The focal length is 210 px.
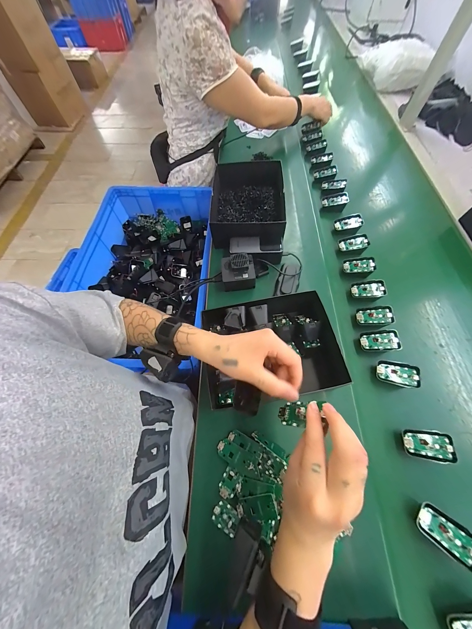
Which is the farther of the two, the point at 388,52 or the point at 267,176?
the point at 388,52

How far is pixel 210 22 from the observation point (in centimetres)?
53.6

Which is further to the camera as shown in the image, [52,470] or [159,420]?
[159,420]

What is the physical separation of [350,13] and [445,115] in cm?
125.5

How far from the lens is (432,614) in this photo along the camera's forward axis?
295mm

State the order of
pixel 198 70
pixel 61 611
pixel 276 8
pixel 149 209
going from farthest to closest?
pixel 276 8
pixel 149 209
pixel 198 70
pixel 61 611

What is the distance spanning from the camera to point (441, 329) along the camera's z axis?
1.562 feet

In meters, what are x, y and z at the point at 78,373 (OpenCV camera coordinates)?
(-0.146, 0.054, 0.198)

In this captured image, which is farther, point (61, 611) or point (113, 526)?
point (113, 526)

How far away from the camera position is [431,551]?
0.332 m

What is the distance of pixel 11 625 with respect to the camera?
108 millimetres

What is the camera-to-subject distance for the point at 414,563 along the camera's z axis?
1.081ft

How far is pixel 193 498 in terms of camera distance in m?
0.367

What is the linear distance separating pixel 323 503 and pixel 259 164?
74.6 cm

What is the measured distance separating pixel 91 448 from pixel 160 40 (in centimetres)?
93.2

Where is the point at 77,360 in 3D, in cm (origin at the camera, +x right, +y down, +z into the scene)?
(-16.5, 4.8, 22.2)

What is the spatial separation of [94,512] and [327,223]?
0.732m

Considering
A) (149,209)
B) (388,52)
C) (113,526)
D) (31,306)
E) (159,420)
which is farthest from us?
(388,52)

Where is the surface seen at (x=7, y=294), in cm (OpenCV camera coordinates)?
(-20.4, -1.8, 19.0)

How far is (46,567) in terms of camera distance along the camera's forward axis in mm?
125

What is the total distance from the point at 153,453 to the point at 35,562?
0.363ft

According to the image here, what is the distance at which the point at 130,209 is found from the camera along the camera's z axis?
2.754ft

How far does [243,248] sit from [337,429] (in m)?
0.421
